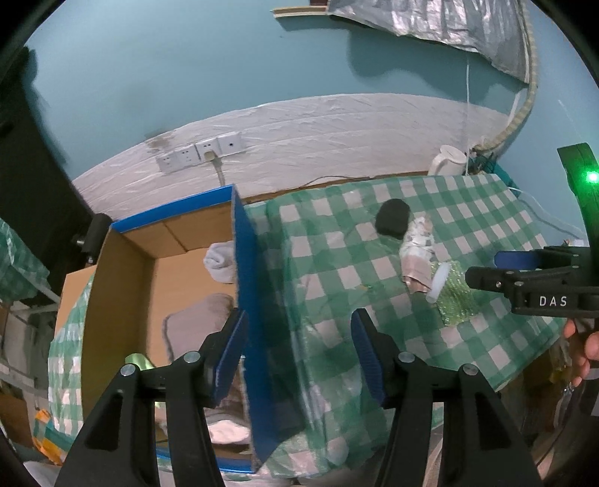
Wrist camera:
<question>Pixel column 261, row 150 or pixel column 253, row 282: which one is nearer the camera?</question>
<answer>pixel column 253, row 282</answer>
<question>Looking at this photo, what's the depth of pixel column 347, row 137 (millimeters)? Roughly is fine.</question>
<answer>770</answer>
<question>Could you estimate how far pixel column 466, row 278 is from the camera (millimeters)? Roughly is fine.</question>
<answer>156</answer>
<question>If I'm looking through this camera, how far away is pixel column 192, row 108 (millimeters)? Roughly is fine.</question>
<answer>585</answer>
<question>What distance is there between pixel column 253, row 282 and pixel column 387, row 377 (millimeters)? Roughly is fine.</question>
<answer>230</answer>
